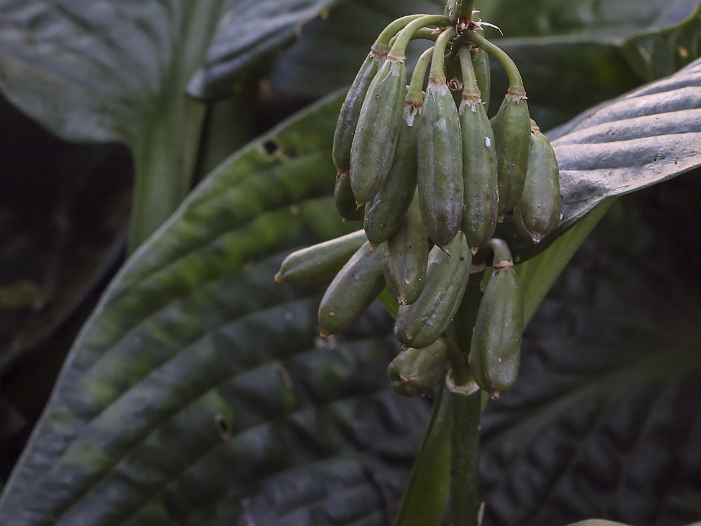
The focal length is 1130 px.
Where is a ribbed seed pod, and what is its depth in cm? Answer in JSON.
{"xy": [478, 162], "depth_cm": 23.0}
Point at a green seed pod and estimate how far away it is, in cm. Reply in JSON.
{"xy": [439, 154], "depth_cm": 22.8}
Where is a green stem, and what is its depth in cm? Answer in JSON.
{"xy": [463, 467], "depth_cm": 27.0}
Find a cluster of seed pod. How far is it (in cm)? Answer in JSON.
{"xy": [433, 200], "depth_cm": 22.8}
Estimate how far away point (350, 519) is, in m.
0.348
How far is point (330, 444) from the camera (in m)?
0.354
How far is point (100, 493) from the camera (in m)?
0.333
